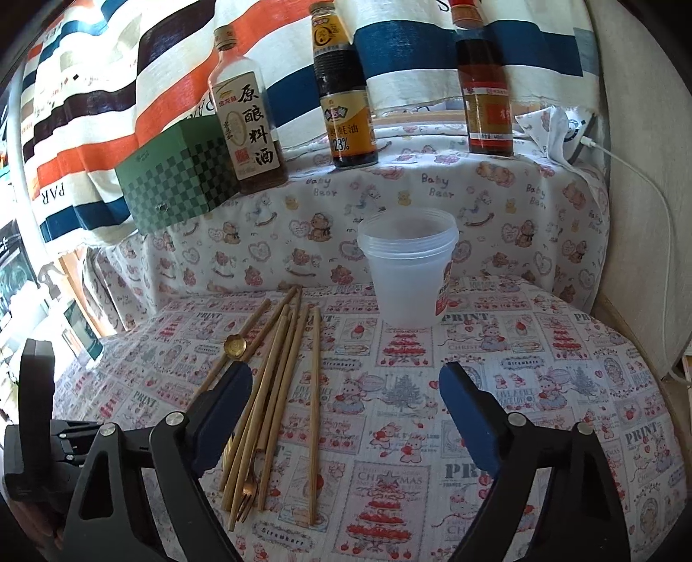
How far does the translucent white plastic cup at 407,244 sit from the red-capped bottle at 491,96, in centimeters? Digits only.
23.1

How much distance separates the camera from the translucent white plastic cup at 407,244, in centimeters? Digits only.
21.0

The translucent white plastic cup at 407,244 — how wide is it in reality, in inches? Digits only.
3.0

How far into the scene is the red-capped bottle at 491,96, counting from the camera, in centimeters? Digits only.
21.7

